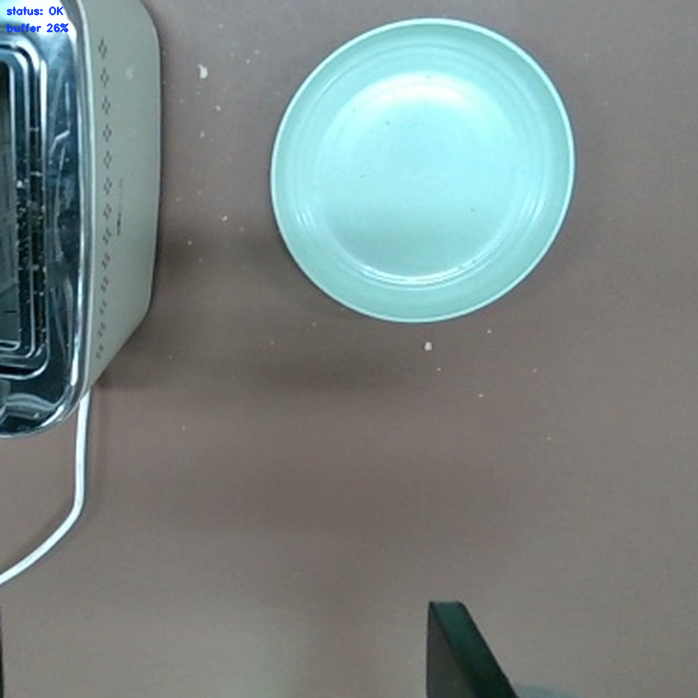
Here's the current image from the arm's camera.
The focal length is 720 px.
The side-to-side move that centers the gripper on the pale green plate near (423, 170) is 12.0 cm right.
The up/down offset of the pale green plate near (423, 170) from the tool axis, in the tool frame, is 15.3 cm up.
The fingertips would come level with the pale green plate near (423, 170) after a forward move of 34.6 cm.
